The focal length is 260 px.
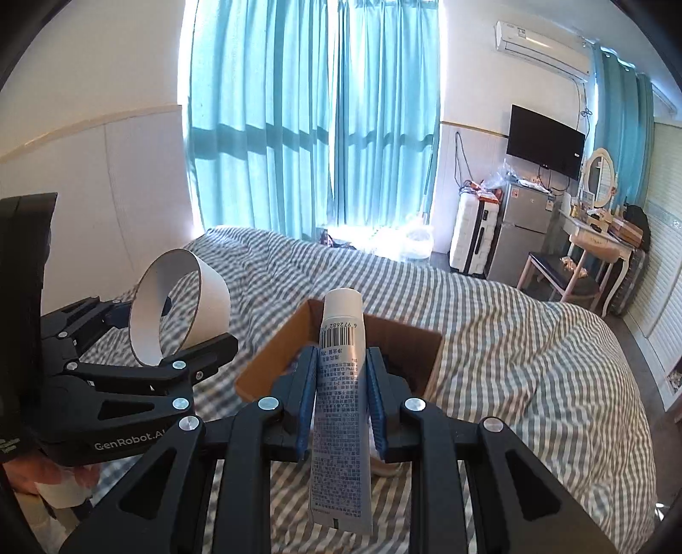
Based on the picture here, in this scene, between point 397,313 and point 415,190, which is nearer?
point 397,313

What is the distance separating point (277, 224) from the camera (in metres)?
1.642

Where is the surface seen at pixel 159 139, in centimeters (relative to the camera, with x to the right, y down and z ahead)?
(-62.3, -50.0, 63.2)

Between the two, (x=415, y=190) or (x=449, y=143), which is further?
(x=415, y=190)

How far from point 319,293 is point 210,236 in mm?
537

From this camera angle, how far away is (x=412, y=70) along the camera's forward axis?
1605mm

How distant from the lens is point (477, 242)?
172.2 cm

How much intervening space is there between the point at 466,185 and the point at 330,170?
120.0 centimetres

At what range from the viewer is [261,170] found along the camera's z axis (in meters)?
1.339

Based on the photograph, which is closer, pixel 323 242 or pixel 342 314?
pixel 342 314

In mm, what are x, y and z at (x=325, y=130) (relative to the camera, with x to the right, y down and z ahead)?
(-141, -1323, 1950)

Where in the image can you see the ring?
(205, 290)

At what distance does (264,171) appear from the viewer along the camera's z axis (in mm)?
1356

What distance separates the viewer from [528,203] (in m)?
1.456

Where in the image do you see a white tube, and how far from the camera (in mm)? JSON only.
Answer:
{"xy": [341, 384], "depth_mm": 101}

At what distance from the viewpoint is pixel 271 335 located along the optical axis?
47.6 centimetres

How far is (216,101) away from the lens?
88.1 cm

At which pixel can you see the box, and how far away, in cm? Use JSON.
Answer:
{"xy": [273, 354], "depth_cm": 35.5}

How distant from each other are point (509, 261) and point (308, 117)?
1817 mm

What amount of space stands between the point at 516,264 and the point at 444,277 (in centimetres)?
151.5
